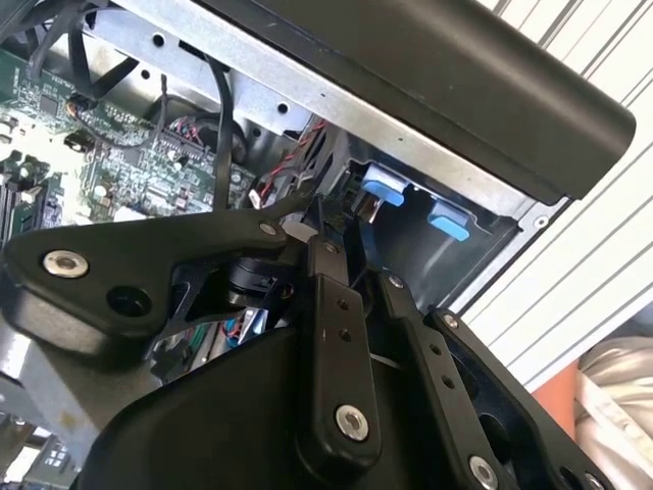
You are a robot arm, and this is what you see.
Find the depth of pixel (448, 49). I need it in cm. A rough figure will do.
11
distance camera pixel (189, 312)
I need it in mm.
97
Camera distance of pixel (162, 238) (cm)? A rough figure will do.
9
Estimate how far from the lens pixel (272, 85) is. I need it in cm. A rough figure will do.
12
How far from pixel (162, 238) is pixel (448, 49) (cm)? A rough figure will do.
9
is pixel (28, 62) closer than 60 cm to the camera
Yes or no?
yes
